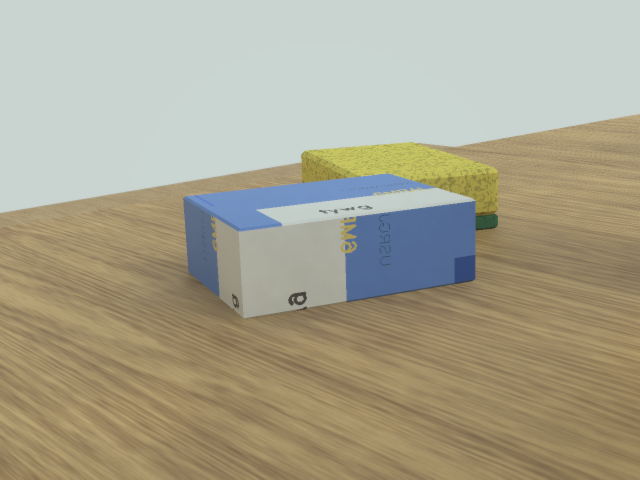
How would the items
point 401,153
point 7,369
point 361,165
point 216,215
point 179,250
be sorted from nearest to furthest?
1. point 7,369
2. point 216,215
3. point 179,250
4. point 361,165
5. point 401,153

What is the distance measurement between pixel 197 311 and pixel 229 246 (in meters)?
0.025

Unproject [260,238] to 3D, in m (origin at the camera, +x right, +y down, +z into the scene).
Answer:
(-0.018, 0.000, 0.288)

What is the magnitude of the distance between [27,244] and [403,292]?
180mm

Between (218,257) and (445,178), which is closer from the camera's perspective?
(218,257)

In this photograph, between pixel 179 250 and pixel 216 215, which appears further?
pixel 179 250

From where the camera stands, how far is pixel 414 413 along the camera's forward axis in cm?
22.0

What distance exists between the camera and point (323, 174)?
0.430 metres

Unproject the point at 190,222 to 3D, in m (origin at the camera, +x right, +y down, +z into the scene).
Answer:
(-0.047, -0.006, 0.336)

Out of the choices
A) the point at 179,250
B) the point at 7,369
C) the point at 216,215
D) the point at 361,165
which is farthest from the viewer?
the point at 361,165

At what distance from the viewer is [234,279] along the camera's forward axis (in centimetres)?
29.5

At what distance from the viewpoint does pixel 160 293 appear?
324 millimetres

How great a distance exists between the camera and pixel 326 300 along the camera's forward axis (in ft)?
0.991

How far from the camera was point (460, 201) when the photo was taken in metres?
0.316

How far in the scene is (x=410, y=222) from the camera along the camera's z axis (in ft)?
1.014

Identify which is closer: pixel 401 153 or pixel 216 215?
pixel 216 215

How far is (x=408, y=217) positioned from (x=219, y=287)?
6.7 centimetres

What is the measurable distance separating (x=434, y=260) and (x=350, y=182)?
56mm

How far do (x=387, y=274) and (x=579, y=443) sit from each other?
117mm

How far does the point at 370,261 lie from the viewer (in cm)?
30.6

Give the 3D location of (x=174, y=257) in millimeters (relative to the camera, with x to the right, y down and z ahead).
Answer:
(-58, 7, 372)

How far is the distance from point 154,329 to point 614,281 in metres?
0.156

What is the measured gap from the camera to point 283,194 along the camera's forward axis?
0.337 meters
